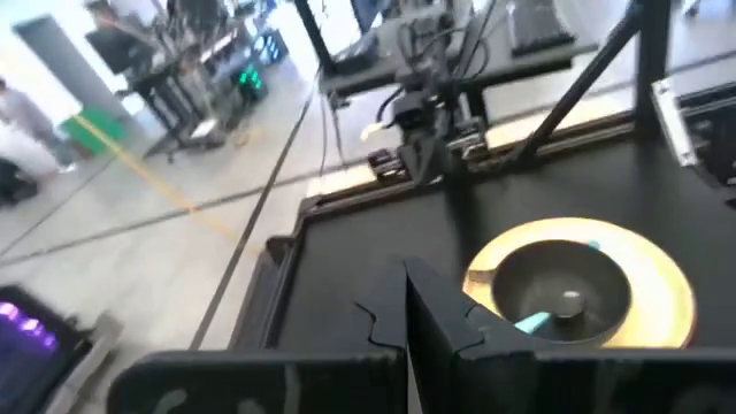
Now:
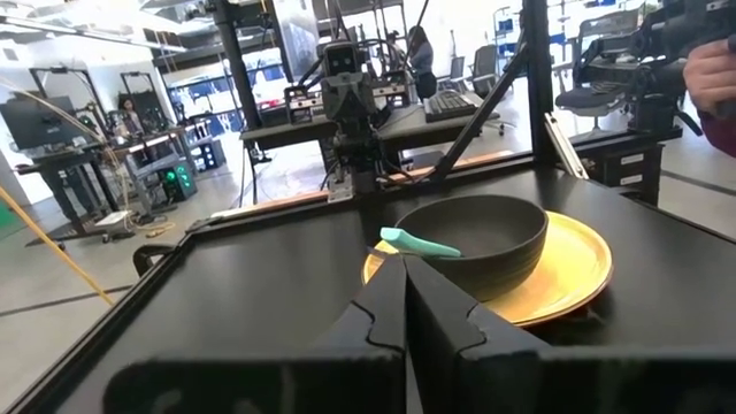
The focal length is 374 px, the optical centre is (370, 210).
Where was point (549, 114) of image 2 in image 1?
[658, 83]
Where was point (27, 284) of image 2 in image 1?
[155, 195]
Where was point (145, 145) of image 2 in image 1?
[213, 50]
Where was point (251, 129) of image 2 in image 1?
[327, 76]
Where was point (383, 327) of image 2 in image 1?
on the gripper
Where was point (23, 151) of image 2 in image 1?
[118, 74]
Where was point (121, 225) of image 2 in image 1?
[212, 137]
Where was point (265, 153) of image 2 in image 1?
[344, 99]
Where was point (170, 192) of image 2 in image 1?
[246, 96]
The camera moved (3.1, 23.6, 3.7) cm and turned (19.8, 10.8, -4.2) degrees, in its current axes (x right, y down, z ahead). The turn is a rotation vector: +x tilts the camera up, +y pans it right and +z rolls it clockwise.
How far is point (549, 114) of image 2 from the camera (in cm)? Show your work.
Same point in image 1: (658, 83)
Lens distortion: small
With the camera's turn undone = (658, 83) rotated by (-19.8, -10.8, 4.2) degrees = (553, 239)
Parallax in y = 239 - 114 = 125 px
Pixels from centre = 239 - 210 = 29 px
Depth = (focal length * move down - pixels from centre * move ahead) / parallax = (374 * 23.6 - 29 * 3.7) / 125 = (8826.4 - 107.3) / 125 = 8719.1 / 125 = 69.8 cm
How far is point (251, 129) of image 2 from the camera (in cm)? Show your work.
Same point in image 1: (327, 76)
Lens distortion: small
With the camera's turn undone = (327, 76) rotated by (-19.8, -10.8, 4.2) degrees = (263, 203)
Parallax in y = 203 - 129 = 74 px
Pixels from centre = 203 - 210 = -7 px
Depth = (focal length * move down - pixels from centre * move ahead) / parallax = (374 * 23.6 - (-7) * 3.7) / 74 = (8826.4 - (-25.9)) / 74 = 8852.3 / 74 = 119.6 cm
